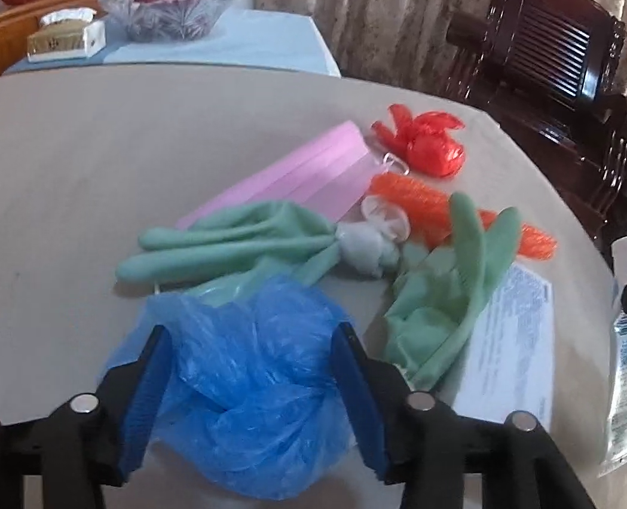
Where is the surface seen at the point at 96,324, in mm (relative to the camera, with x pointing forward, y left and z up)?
(159, 107, -37)

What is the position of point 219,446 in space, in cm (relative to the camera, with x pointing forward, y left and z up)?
(10.2, 2.7, -6.1)

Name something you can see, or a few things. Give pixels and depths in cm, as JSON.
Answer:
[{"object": "fruit bowl", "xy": [168, 9], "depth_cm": 44.6}, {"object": "crumpled blue plastic bag", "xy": [251, 404], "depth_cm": 11.0}]

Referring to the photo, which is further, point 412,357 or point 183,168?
point 183,168

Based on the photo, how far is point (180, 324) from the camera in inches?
4.72

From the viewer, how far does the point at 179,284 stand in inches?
7.10

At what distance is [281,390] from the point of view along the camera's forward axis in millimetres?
116

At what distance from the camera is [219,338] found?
120 millimetres

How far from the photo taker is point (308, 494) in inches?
4.98

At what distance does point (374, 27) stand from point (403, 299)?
211.0 cm

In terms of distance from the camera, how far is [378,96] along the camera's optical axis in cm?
44.3

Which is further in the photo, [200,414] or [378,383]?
[200,414]

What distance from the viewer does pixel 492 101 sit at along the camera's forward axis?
111.3 centimetres

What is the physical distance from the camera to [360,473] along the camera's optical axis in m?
0.14

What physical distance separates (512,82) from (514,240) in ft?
5.57

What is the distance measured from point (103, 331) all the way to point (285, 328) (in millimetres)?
98

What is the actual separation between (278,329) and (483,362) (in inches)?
3.82

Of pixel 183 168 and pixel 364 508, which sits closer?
pixel 364 508
